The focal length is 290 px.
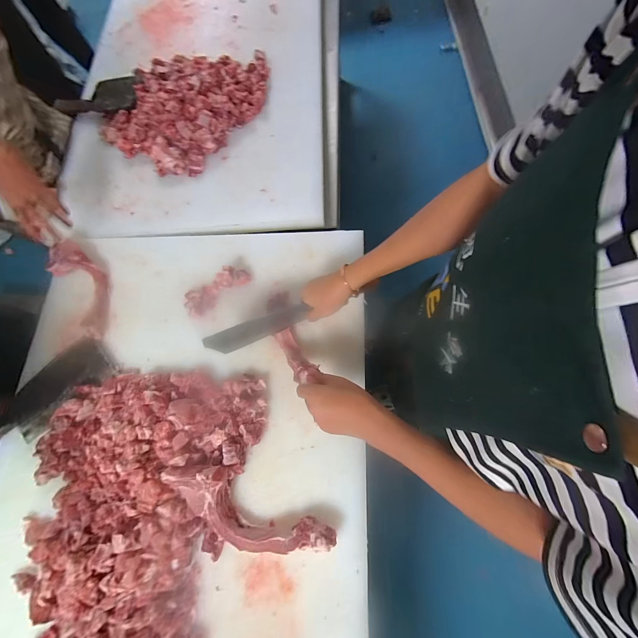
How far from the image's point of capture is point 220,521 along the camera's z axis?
501 mm

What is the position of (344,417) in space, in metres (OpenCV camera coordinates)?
(0.038, 0.147, 0.428)

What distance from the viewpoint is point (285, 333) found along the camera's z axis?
61.7cm

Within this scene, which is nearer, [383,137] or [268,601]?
[268,601]

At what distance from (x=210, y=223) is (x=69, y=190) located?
1.258ft

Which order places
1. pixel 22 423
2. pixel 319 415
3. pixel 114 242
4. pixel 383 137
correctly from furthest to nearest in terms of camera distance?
pixel 383 137, pixel 114 242, pixel 22 423, pixel 319 415

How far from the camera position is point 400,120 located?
6.261 ft

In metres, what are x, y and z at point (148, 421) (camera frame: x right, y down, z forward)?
(-0.321, 0.193, 0.542)

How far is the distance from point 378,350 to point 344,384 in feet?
2.091

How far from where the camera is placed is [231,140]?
0.775 metres

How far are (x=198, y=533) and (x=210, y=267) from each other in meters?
0.539

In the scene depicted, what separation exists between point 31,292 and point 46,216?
1549mm

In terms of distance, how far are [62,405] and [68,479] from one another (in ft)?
0.468

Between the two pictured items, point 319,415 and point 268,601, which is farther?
point 268,601

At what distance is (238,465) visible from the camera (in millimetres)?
536

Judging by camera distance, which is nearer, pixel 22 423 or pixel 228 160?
pixel 22 423

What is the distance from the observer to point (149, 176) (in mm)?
782

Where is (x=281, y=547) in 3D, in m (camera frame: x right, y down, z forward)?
(-0.062, 0.377, 0.473)

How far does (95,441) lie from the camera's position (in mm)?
547

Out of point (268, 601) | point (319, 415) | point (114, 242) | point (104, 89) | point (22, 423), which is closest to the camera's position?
point (319, 415)

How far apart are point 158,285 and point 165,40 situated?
2.854ft

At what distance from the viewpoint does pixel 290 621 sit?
1.555ft

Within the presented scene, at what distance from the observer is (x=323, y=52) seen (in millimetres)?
926
